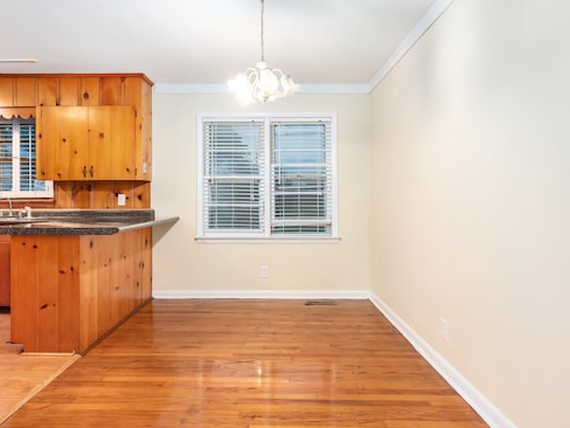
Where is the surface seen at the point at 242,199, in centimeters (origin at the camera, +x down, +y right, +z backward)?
(-18, -52, -471)

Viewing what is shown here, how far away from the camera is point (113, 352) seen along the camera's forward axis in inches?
115

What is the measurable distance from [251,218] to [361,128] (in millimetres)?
1684

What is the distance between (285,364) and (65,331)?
5.33 feet

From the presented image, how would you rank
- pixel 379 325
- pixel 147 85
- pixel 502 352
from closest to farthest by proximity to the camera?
pixel 502 352 < pixel 379 325 < pixel 147 85

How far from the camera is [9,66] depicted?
3960 mm

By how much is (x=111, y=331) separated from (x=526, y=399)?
305 centimetres

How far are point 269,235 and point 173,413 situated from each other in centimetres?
273

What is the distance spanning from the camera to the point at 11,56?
370 centimetres

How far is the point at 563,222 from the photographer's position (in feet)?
4.94

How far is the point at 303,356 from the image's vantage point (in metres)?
2.90

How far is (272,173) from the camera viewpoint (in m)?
4.70

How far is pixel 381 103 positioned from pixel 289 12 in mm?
1653

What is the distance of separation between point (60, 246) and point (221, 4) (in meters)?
2.07

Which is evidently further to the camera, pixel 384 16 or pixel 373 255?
pixel 373 255

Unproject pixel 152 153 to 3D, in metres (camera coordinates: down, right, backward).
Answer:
(-0.71, -1.57, -4.60)

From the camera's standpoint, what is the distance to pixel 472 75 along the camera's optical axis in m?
2.21

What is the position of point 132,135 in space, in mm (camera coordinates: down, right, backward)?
(-852, -1650, -4205)

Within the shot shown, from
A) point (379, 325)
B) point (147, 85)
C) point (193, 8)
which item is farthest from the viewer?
point (147, 85)

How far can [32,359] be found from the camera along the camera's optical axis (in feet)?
9.09

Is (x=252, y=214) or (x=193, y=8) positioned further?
(x=252, y=214)

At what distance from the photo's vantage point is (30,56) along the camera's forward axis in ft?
12.2

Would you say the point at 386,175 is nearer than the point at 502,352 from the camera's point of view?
No
